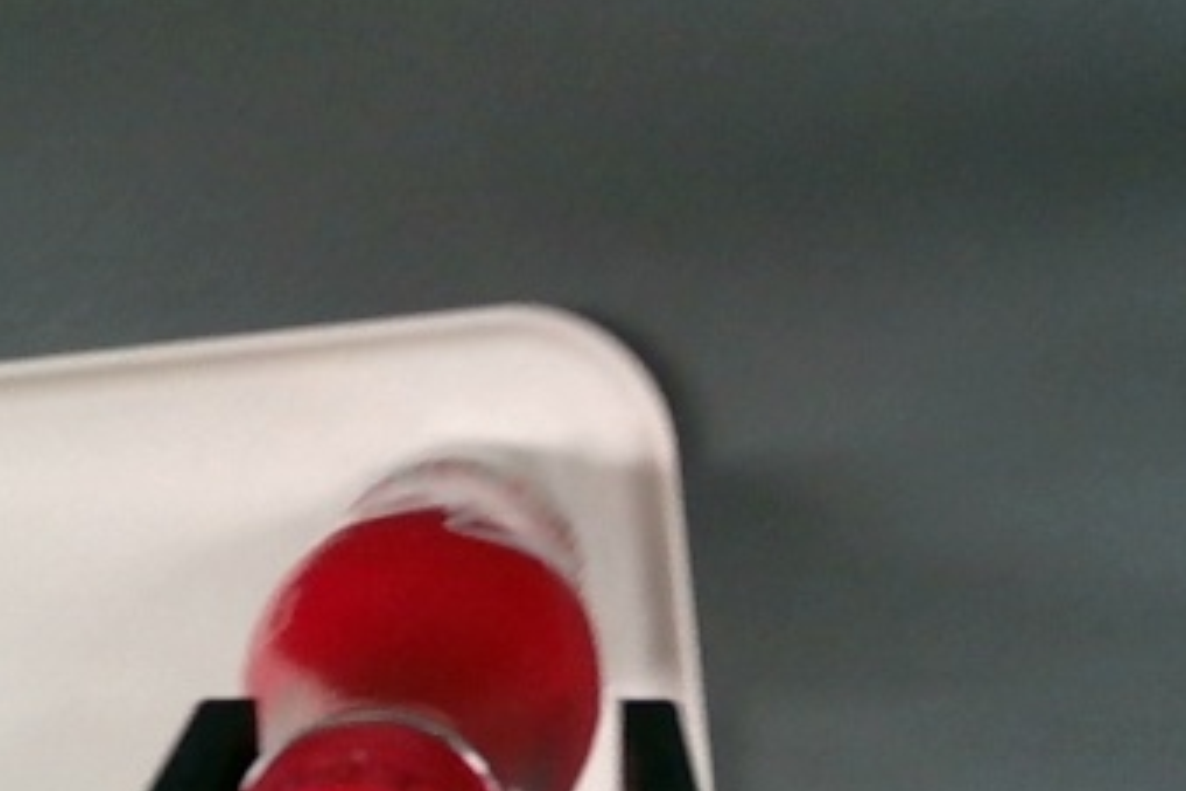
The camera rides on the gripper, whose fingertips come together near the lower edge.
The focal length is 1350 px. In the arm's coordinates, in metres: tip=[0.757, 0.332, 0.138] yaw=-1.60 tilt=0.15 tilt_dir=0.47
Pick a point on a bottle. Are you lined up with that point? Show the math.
Bottle: pixel (425, 638)
Spot straight below the gripper: (421, 773)
Error right in the image ≈ 0.000 m
Error up in the image ≈ 0.013 m
Image right, in the arm's axes = (cos(yaw), sin(yaw)) = (cos(-1.60), sin(-1.60)) = (-0.029, -1.000)
Image up, in the arm's axes = (-sin(yaw), cos(yaw)) = (1.000, -0.029)
Move = error right × image right + error up × image up = 0.000 × (-0.029, -1.000) + 0.013 × (1.000, -0.029) = (0.013, 0.000) m
Target = tip + move = (0.757, 0.332) + (0.013, 0.000) = (0.770, 0.332) m
Distance to move = √(0.013² + 0.000²) = 0.013 m
Lined up (within 0.02 m)? 0.013 < 0.02, so yes
